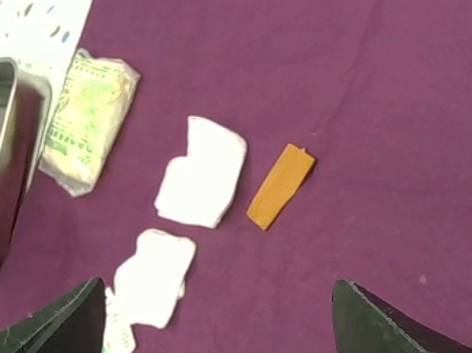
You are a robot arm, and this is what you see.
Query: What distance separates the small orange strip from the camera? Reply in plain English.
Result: 0.347 metres or so.
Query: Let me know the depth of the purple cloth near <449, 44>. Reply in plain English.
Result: Looks like 0.303 metres.
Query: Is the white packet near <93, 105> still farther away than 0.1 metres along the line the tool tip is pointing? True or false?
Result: True.
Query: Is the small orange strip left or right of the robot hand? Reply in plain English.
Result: For the small orange strip, it's right.
